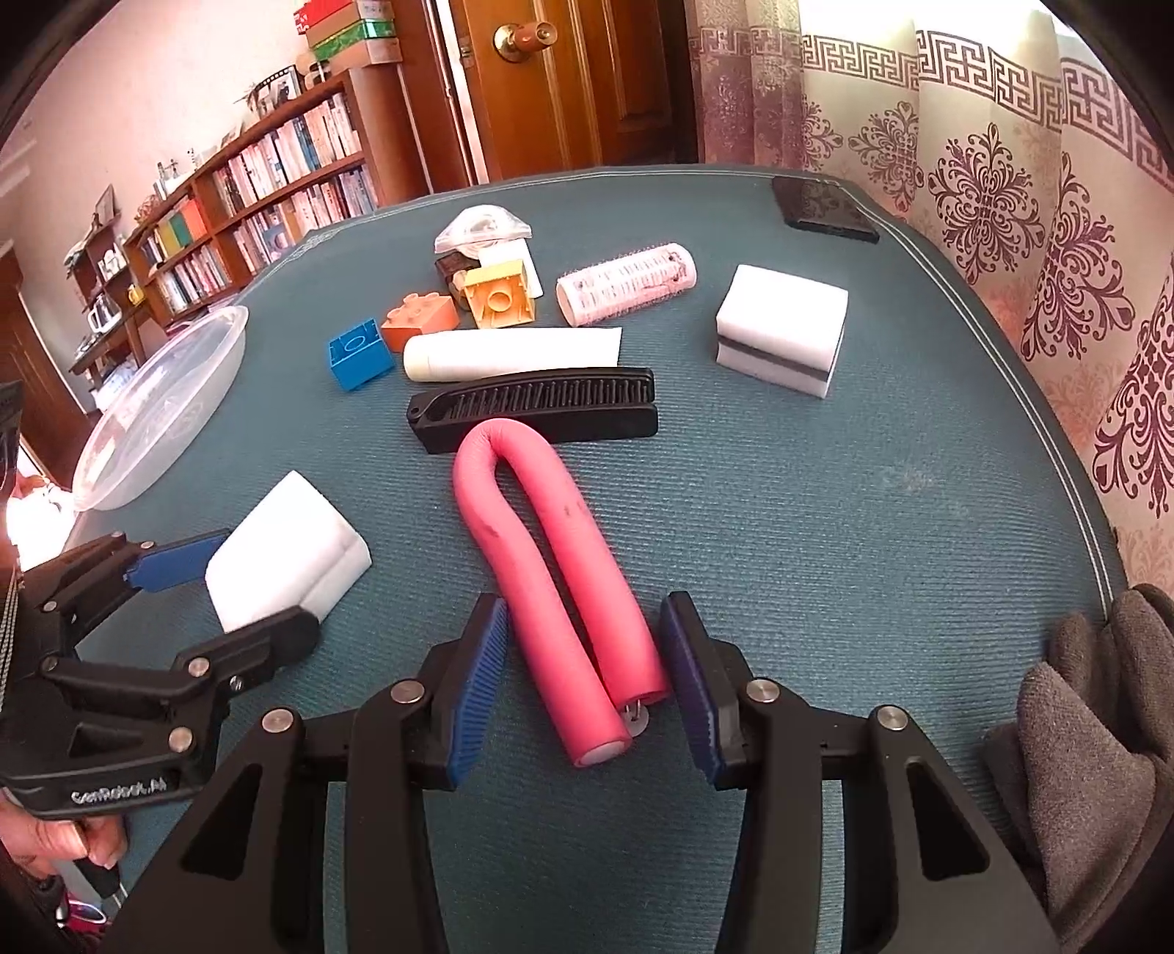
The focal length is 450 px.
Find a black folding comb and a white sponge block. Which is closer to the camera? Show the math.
Black folding comb: pixel (536, 412), depth ≈ 16.2 cm
White sponge block: pixel (290, 547), depth ≈ 12.6 cm
Compare the depths: 12.6 < 16.2
Closer to the camera: white sponge block
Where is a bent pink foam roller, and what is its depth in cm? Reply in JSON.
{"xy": [587, 565], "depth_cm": 12.1}
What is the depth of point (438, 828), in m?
0.09
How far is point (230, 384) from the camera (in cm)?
25.2
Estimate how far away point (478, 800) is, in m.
0.10
